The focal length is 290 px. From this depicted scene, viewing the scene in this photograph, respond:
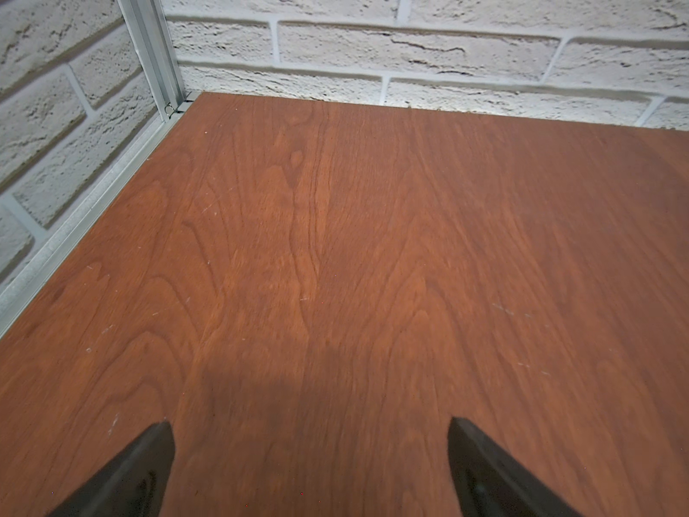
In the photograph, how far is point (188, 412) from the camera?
0.142 metres

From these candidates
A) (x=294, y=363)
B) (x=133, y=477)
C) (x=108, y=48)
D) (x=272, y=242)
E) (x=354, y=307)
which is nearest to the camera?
(x=133, y=477)

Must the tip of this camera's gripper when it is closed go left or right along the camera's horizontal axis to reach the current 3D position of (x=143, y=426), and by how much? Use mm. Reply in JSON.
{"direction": "left", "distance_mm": 92}

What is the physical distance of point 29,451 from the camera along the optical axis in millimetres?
123

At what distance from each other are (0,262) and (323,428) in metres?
0.284

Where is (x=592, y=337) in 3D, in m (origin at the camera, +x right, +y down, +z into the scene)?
(0.153, 0.046, 0.199)

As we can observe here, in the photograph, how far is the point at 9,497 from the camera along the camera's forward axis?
0.112 meters

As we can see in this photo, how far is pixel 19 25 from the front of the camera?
20.7 cm

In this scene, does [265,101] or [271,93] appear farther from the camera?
[271,93]

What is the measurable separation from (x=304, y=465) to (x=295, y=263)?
117 mm

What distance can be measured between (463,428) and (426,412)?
0.075 m

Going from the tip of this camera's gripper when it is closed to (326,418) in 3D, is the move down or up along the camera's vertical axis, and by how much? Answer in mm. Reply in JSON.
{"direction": "down", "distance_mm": 25}

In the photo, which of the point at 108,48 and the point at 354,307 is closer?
the point at 354,307

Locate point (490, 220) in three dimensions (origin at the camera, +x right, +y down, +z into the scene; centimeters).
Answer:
(11.9, -2.9, 25.7)

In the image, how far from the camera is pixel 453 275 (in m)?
0.217

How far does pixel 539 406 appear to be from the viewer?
0.168 metres

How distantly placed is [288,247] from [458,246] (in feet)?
0.429

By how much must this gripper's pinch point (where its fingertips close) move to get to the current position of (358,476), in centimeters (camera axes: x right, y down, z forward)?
(1.7, 4.3, 4.3)

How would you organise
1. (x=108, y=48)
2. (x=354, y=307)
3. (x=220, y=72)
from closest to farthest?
(x=354, y=307) < (x=108, y=48) < (x=220, y=72)

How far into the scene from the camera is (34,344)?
6.03 inches

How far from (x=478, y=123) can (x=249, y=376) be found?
351 millimetres

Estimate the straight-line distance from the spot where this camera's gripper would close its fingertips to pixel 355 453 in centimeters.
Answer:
6.3

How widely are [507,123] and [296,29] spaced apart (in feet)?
0.872

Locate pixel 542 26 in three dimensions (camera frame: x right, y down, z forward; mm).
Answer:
(207, -231, 342)

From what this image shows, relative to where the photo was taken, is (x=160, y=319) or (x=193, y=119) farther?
(x=193, y=119)

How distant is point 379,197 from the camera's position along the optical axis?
263 mm

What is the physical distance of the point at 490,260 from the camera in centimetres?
22.9
